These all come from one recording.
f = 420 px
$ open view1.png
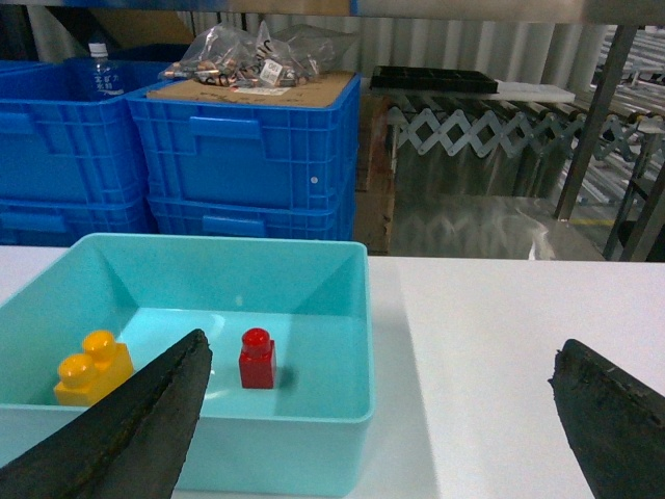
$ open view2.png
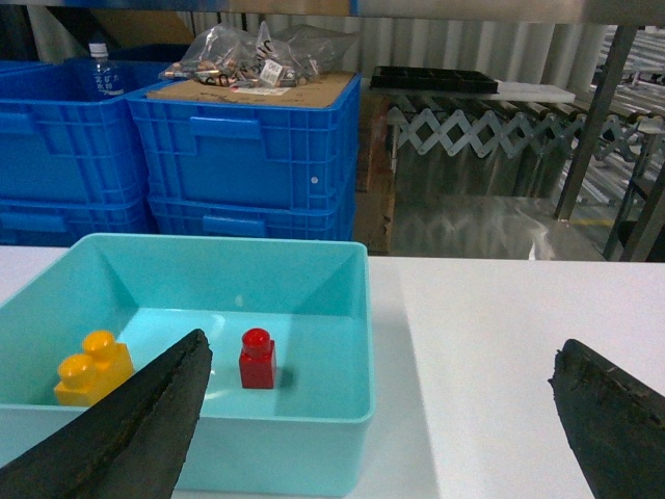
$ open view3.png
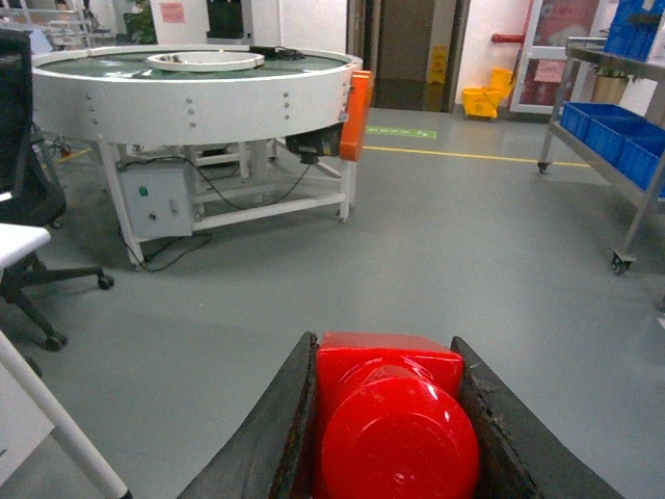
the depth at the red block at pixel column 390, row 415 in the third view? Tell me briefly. 66mm from the camera.
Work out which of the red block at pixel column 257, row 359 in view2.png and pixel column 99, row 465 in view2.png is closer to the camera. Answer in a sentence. It's pixel column 99, row 465 in view2.png.
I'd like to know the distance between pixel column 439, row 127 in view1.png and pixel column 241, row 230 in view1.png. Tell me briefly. About 1009mm, straight-line.
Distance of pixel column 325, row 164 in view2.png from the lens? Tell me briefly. 619mm.
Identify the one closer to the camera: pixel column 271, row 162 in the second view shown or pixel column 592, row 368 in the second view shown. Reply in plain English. Pixel column 592, row 368 in the second view shown, it seems.
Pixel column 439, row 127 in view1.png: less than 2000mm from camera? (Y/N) Y
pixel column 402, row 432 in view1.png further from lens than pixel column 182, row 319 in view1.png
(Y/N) N
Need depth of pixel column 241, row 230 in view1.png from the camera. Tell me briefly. Around 668mm.
